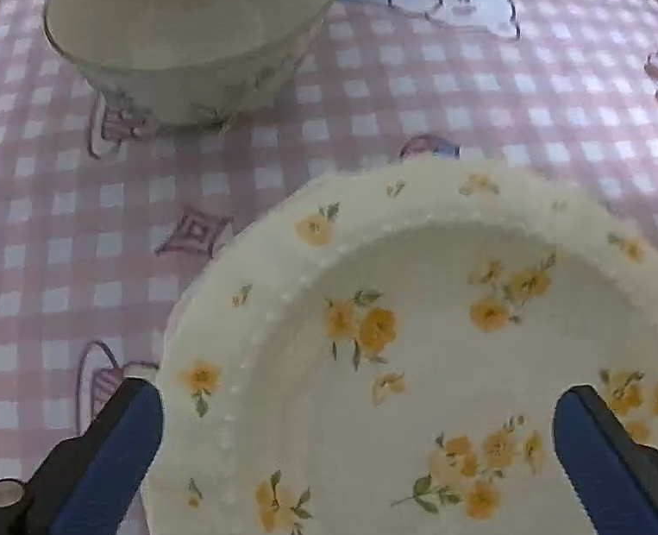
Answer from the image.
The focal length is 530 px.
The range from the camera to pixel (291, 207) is 18.5 cm.
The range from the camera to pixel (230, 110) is 20.6 cm.
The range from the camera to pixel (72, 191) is 22.8 cm.
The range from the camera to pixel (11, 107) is 24.8 cm.
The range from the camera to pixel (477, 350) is 19.0 cm.
